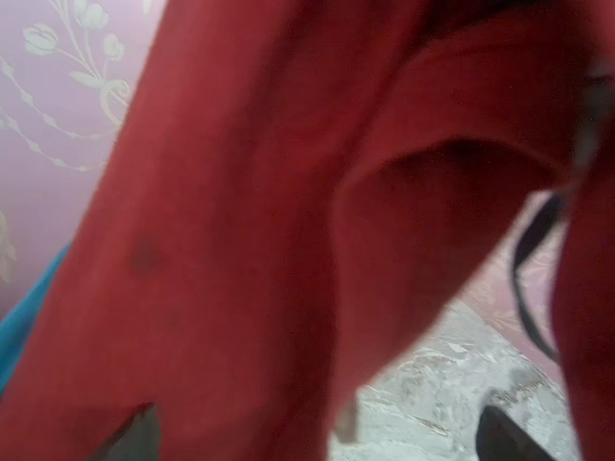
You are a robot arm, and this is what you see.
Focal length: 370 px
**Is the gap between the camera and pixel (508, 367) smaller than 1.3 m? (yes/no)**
yes

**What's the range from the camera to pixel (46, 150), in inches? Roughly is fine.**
approximately 14 in

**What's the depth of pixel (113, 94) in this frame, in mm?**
approximately 358 mm

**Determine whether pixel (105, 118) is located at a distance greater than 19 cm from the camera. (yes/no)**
yes

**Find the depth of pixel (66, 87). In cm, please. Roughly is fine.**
approximately 33 cm

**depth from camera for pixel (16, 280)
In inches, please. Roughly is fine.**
approximately 16 in

